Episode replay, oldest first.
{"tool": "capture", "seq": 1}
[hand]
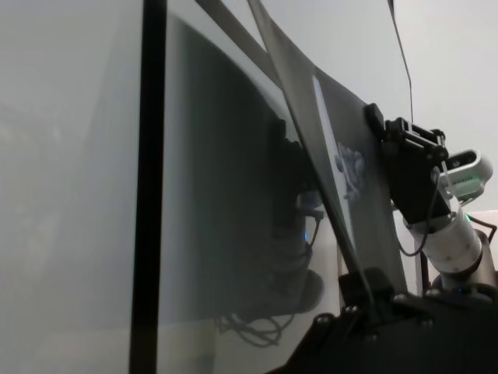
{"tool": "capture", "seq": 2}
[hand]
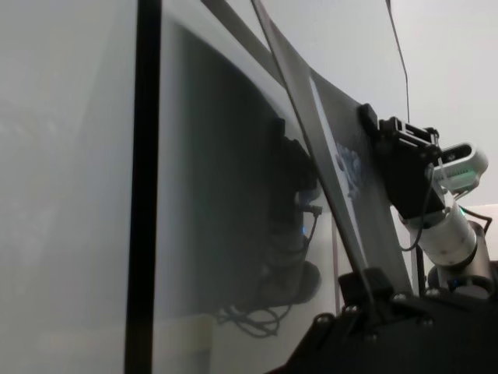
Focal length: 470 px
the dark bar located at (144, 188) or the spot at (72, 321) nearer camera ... The spot at (72, 321).
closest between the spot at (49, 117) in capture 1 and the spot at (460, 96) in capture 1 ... The spot at (49, 117) in capture 1.
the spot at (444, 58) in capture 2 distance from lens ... 1534 mm.
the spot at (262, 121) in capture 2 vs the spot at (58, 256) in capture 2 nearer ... The spot at (58, 256) in capture 2.
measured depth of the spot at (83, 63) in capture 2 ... 161 mm.
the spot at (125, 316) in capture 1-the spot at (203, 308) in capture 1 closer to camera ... The spot at (125, 316) in capture 1.
